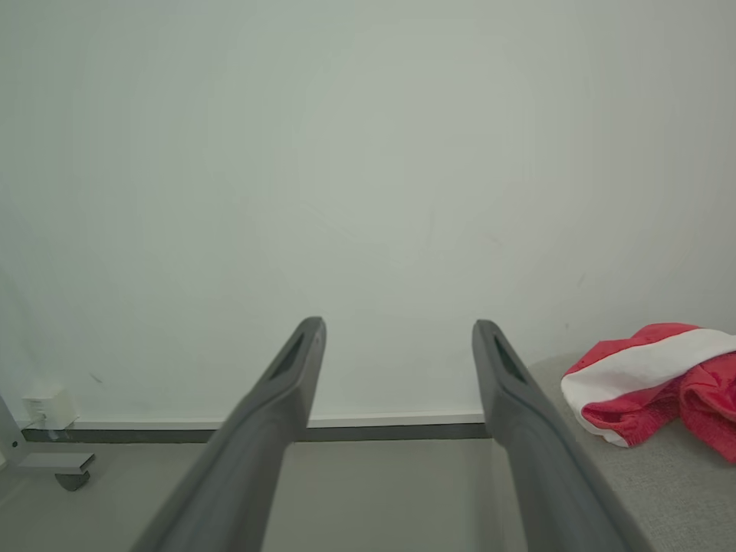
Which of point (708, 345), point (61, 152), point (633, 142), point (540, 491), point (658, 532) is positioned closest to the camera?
point (540, 491)

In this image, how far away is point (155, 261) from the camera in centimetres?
76.9

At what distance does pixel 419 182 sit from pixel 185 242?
45.7cm

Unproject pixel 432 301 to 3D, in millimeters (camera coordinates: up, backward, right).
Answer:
(-49, -702, 122)

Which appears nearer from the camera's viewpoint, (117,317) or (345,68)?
(345,68)

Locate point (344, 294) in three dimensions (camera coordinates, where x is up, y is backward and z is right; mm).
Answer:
(-36, -726, -45)

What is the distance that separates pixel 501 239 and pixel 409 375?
32.8 centimetres

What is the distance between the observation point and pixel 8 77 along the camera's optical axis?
0.710m

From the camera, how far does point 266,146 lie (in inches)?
26.45

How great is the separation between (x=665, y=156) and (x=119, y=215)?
0.967 metres

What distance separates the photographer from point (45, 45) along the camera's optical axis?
681 millimetres

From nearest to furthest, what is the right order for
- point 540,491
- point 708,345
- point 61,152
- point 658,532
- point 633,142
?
1. point 540,491
2. point 658,532
3. point 708,345
4. point 633,142
5. point 61,152

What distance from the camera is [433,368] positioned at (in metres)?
0.743

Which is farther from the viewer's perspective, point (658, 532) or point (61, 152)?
point (61, 152)

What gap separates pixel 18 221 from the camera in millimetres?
794

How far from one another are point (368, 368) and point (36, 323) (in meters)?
0.745

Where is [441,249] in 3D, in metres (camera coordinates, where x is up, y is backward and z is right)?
(0.047, -0.671, 0.133)

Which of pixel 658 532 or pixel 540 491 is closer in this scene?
pixel 540 491

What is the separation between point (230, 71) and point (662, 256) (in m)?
0.794

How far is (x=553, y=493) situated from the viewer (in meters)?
0.058

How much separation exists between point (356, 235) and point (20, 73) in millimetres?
656

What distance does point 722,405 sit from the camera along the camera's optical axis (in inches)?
9.08

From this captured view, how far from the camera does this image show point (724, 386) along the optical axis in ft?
0.777
